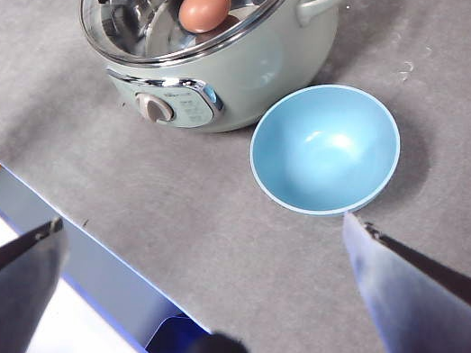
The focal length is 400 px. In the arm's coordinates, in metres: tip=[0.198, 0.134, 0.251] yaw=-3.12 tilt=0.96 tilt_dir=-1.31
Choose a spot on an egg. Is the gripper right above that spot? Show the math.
Egg: pixel (204, 9)
Going straight down, the gripper lands at: (305, 331)
Offset right in the image ~ -0.055 m
Offset up in the image ~ 0.295 m
Image right, in the arm's axes = (cos(yaw), sin(yaw)) = (cos(-3.12), sin(-3.12)) = (-1.000, -0.022)
Image up, in the arm's axes = (-sin(yaw), cos(yaw)) = (0.022, -1.000)
Move = offset right * image right + offset up * image up = -0.055 * (-1.000, -0.022) + 0.295 * (0.022, -1.000) = (0.061, -0.294) m
New position = tip + move = (0.198, 0.134) + (0.061, -0.294) = (0.259, -0.160) m
Length of the move = sqrt(0.061**2 + (-0.294)**2) = 0.300 m
Lined up (within 0.02 m)? 0.300 >= 0.02, so no
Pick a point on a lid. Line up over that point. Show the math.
Lid: pixel (140, 16)
Going straight down, the gripper lands at: (305, 331)
Offset right in the image ~ -0.135 m
Offset up in the image ~ 0.322 m
Image right, in the arm's axes = (cos(yaw), sin(yaw)) = (cos(-3.12), sin(-3.12)) = (-1.000, -0.022)
Image up, in the arm's axes = (-sin(yaw), cos(yaw)) = (0.022, -1.000)
Move = offset right * image right + offset up * image up = -0.135 * (-1.000, -0.022) + 0.322 * (0.022, -1.000) = (0.142, -0.319) m
New position = tip + move = (0.198, 0.134) + (0.142, -0.319) = (0.340, -0.185) m
Length of the move = sqrt(0.142**2 + (-0.319)**2) = 0.349 m
Lined up before moving (within 0.02 m)? 0.349 >= 0.02, so no
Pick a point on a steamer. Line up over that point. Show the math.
Steamer: pixel (258, 72)
Going straight down, the gripper lands at: (305, 331)
Offset right in the image ~ -0.005 m
Offset up in the image ~ 0.192 m
Image right, in the arm's axes = (cos(yaw), sin(yaw)) = (cos(-3.12), sin(-3.12)) = (-1.000, -0.022)
Image up, in the arm's axes = (-sin(yaw), cos(yaw)) = (0.022, -1.000)
Move = offset right * image right + offset up * image up = -0.005 * (-1.000, -0.022) + 0.192 * (0.022, -1.000) = (0.009, -0.192) m
New position = tip + move = (0.198, 0.134) + (0.009, -0.192) = (0.207, -0.058) m
Length of the move = sqrt(0.009**2 + (-0.192)**2) = 0.192 m
Lined up before moving (within 0.02 m)? 0.192 >= 0.02, so no
